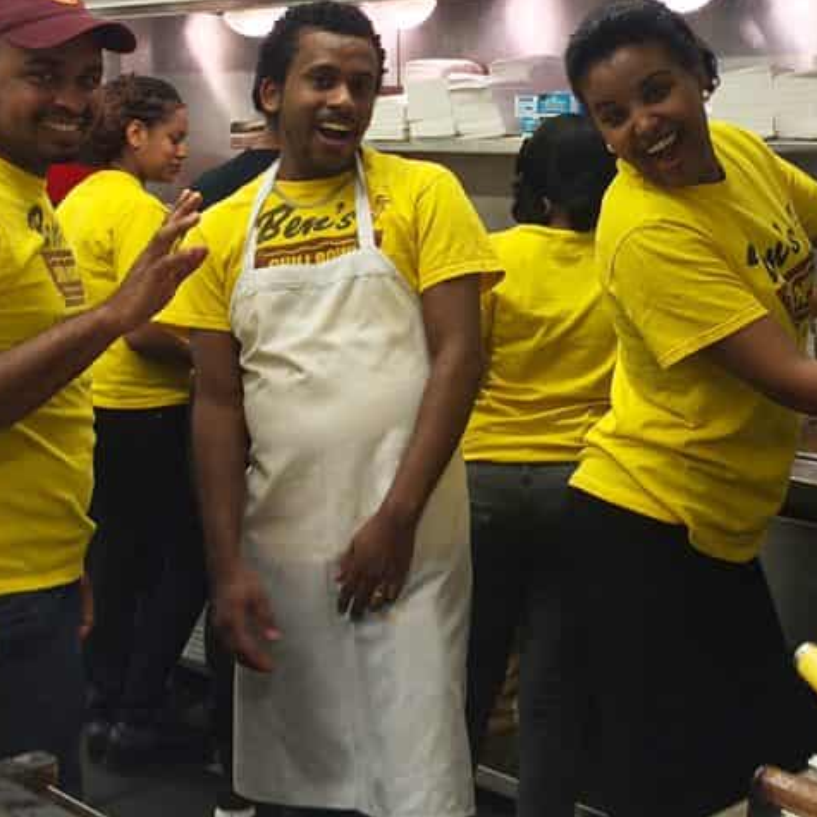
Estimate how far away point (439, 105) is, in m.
4.223
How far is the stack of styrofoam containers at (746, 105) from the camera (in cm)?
354.7
